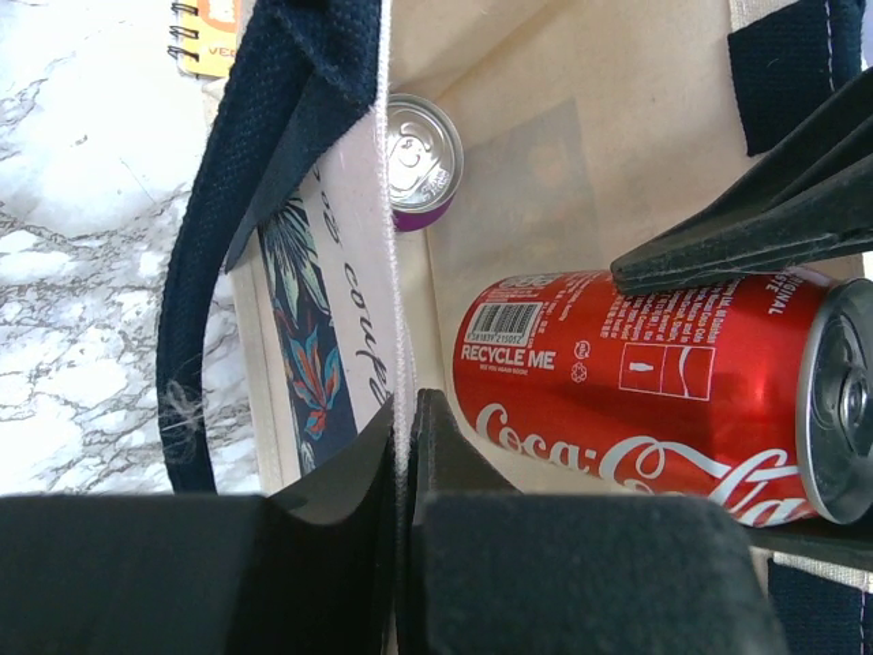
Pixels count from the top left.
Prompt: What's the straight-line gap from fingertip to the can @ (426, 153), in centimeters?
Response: 14.2 cm.

